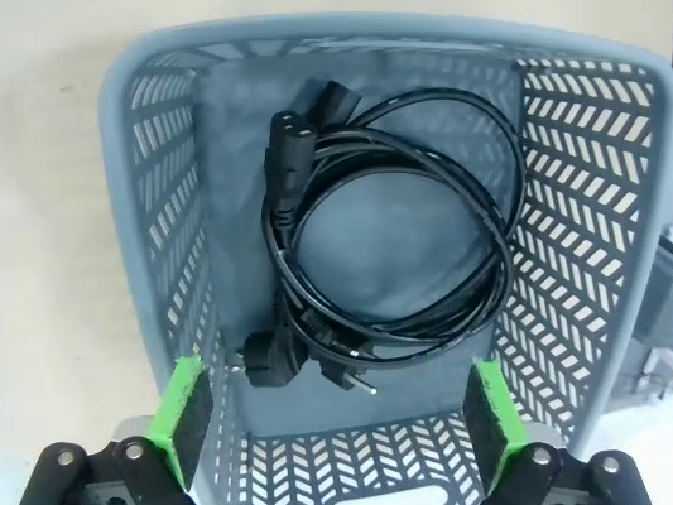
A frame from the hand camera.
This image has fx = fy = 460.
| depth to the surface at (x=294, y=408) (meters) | 0.338 |
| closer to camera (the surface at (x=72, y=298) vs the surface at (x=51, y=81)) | surface at (x=51, y=81) |
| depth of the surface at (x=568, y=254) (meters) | 0.241 |
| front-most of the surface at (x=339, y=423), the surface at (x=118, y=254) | surface at (x=118, y=254) |
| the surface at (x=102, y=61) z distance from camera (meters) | 0.222 |
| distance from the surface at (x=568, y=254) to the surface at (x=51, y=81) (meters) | 0.319 |
